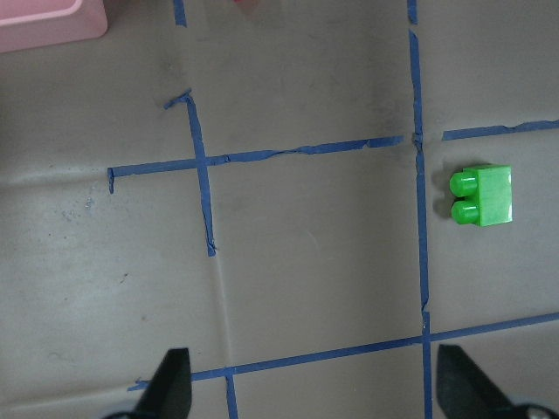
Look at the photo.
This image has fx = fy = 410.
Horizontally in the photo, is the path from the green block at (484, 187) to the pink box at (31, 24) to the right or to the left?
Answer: left
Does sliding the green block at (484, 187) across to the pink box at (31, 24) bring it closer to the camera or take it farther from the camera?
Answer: closer
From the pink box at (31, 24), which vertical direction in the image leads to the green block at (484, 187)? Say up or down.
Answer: down
